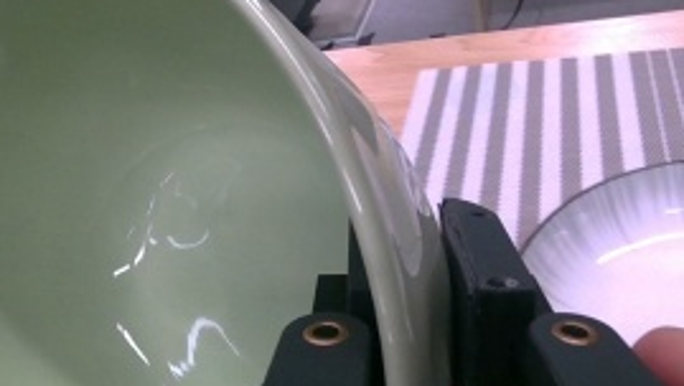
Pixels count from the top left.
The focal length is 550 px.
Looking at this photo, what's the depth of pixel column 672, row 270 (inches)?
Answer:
9.5 in.
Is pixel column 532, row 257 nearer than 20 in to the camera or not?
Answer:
Yes.
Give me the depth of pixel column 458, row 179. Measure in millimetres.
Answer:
335 mm.
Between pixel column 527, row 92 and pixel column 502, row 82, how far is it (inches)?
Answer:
0.9 in.
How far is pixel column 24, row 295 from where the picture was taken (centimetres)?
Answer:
17.1 cm.
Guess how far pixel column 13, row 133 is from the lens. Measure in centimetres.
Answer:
16.0 cm.
